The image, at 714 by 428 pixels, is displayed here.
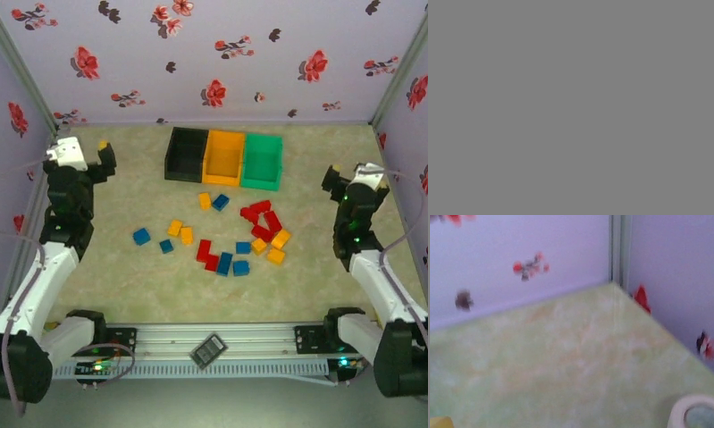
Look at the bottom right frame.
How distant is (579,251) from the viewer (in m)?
0.52

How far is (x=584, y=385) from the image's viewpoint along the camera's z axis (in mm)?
339

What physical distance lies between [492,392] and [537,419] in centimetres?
7.6

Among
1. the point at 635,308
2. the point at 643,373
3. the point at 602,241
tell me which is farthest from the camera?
the point at 602,241

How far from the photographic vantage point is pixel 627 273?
1.812 ft

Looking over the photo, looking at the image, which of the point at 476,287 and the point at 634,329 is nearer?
the point at 634,329

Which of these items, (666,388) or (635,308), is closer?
(666,388)

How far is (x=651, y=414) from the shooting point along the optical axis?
11.67 inches

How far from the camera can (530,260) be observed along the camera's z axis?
19.49 inches

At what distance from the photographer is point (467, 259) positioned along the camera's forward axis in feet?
1.49

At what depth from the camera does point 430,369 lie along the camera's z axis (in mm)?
384

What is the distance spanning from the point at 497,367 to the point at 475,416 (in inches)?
3.16

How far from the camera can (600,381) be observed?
340 millimetres

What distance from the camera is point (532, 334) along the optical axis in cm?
42.9

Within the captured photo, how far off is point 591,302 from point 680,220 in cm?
20.1

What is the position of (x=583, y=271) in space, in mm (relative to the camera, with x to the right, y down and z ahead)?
(24, -105, 548)

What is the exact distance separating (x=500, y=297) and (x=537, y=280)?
0.264 ft

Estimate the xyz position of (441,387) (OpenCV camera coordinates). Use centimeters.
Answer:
(-17.8, 8.9, 35.7)

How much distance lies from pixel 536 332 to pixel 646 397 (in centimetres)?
20.4

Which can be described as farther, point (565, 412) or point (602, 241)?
point (602, 241)

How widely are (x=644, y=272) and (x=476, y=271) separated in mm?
312

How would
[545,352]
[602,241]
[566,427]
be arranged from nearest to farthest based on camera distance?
[566,427] < [545,352] < [602,241]

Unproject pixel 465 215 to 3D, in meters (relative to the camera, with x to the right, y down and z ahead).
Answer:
(-0.169, -0.167, 0.418)
